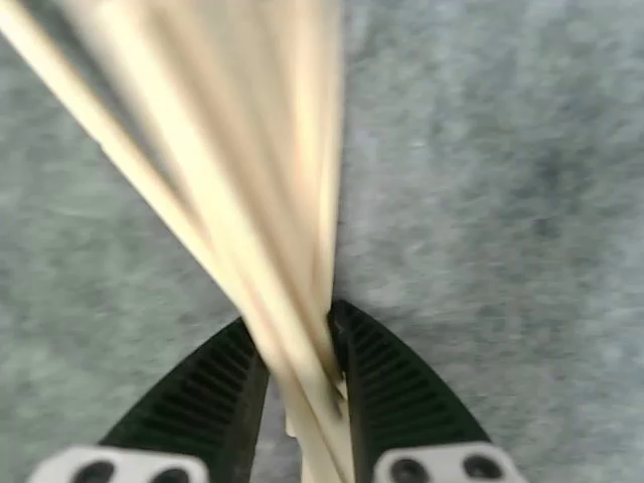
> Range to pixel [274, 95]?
10.8 cm
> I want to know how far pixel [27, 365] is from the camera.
12.8 cm
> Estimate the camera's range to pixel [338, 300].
12.8 cm
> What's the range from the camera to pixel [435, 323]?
13.7 cm
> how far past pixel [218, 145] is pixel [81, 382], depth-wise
2.3 cm
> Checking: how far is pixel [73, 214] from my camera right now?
11.4 cm
